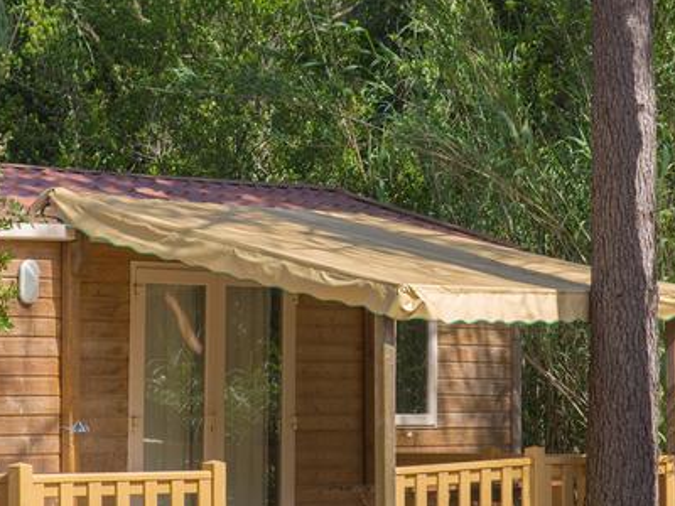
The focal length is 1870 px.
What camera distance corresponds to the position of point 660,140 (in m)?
12.8

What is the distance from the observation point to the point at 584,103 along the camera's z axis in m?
14.5

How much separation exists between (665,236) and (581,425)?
1.58 meters

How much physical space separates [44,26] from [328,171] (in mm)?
5188

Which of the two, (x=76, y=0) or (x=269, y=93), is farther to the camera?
(x=76, y=0)

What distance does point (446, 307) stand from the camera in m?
9.09

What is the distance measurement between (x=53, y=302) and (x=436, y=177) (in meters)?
4.64

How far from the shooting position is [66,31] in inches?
878

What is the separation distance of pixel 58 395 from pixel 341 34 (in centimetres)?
1031

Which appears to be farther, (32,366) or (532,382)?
(532,382)

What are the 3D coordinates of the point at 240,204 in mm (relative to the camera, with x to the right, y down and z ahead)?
(-590, -292, 11396)

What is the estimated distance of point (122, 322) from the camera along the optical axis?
35.1ft

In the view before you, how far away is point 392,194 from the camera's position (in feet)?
54.2

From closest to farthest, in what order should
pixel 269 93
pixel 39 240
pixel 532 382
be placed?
pixel 39 240
pixel 532 382
pixel 269 93

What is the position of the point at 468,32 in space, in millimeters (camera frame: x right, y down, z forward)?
(999, -1681, 14297)

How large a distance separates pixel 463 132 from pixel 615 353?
440cm

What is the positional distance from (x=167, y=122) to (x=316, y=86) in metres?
3.40

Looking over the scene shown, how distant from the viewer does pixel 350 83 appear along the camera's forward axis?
63.5ft

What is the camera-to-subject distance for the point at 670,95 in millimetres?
12793

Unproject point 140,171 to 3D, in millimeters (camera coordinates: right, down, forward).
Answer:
(-2300, -956, 21943)

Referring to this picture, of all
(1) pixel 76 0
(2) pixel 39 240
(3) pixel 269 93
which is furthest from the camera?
(1) pixel 76 0

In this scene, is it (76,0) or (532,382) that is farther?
(76,0)

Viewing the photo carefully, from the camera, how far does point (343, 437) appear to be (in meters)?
11.8
